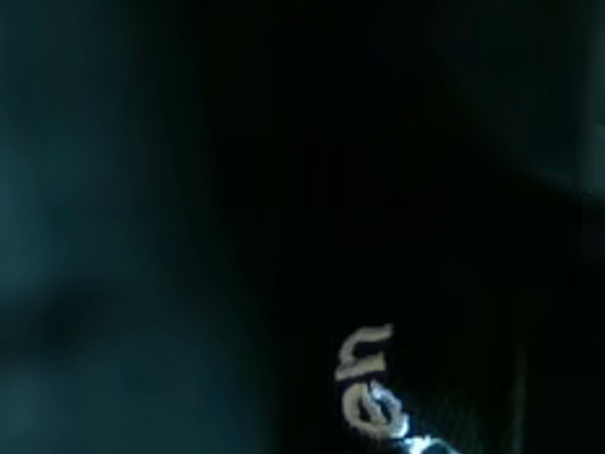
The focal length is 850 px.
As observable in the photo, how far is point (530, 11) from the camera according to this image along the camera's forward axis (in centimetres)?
12.7

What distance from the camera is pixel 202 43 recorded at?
13.5 cm

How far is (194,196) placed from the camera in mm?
151

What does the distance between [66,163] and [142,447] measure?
70mm

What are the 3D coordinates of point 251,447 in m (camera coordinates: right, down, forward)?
(-0.010, 0.047, 0.186)

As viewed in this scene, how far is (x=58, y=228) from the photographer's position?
0.512 feet

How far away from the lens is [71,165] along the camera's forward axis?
0.148 metres

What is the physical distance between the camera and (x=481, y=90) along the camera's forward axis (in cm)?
13.3

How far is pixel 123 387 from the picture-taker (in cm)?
17.7

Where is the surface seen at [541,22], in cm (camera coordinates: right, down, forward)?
(3.7, -3.2, 12.8)

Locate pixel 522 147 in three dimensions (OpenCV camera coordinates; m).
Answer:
(0.036, -0.013, 0.137)

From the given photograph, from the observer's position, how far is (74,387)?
0.177m

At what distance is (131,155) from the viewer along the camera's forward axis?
147 mm
